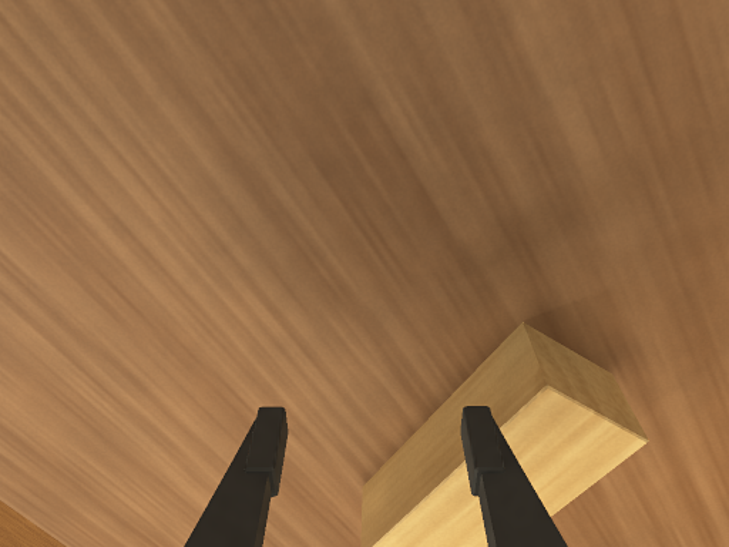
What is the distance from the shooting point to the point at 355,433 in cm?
16.9

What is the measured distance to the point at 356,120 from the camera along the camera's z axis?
0.12 meters

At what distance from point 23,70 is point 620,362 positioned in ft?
0.53

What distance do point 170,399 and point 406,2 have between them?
0.12 metres

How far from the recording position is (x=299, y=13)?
0.11 meters

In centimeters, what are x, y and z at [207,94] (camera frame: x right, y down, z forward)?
(-3.4, -3.8, 11.8)

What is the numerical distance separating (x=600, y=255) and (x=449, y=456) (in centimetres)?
6.4

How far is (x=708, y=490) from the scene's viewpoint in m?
0.18

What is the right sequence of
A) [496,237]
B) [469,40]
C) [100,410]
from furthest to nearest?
[100,410], [496,237], [469,40]

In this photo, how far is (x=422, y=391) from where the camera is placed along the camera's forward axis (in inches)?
6.28

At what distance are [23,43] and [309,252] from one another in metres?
0.07

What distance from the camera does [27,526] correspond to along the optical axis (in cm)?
158.4

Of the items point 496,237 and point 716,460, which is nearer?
point 496,237

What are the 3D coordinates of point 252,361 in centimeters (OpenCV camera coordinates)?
(-3.1, 2.5, 15.5)

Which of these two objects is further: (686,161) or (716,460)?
(716,460)

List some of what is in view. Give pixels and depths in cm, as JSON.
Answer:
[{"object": "block", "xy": [541, 423], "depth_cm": 13.1}]

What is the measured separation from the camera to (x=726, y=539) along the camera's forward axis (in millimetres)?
192

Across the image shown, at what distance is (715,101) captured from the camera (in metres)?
0.12
